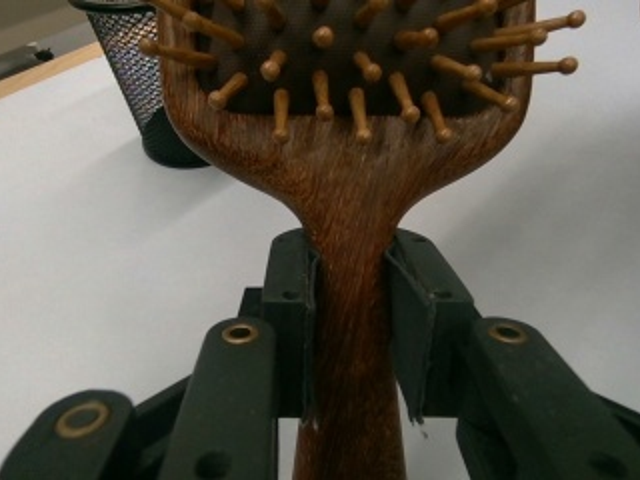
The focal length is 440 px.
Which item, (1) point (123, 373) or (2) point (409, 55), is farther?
(1) point (123, 373)

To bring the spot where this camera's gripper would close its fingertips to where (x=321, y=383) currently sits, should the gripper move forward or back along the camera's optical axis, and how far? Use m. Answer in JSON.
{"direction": "back", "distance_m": 0.027}

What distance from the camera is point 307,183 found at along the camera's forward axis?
0.091m

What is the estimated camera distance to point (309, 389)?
0.080 meters

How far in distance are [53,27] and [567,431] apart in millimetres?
1558

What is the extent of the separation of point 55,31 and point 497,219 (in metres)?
1.460

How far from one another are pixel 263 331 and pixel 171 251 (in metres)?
0.167

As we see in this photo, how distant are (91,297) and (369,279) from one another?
0.551ft

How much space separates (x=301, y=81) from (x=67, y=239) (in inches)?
7.93

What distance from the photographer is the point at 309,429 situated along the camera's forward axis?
87 mm

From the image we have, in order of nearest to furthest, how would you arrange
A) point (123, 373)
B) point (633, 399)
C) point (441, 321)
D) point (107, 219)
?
point (441, 321), point (633, 399), point (123, 373), point (107, 219)

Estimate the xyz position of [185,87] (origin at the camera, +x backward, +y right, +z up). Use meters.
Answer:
(-0.087, -0.027, 0.031)

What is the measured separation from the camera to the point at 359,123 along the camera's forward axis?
8.5 cm

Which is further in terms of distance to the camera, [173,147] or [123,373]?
[173,147]

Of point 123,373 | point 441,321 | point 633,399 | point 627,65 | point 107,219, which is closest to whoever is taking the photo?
point 441,321

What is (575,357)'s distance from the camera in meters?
0.167

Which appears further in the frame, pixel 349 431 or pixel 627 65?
pixel 627 65

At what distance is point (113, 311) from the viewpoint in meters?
0.199

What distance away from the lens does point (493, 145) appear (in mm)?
93

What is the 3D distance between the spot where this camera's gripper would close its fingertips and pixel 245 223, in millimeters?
127

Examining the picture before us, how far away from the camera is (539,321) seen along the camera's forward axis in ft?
0.584

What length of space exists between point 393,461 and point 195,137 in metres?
0.078

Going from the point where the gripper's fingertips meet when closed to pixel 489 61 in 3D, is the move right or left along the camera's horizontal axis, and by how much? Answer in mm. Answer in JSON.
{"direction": "right", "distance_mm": 29}

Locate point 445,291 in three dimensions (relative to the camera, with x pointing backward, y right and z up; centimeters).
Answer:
(-7.6, 2.1, -0.9)

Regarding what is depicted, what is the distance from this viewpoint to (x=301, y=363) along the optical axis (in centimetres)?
7.6

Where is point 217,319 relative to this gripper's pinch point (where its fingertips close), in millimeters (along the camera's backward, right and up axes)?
(-78, -51, -28)

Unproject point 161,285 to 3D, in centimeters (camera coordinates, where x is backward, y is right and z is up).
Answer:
(-20.7, -7.7, -2.2)
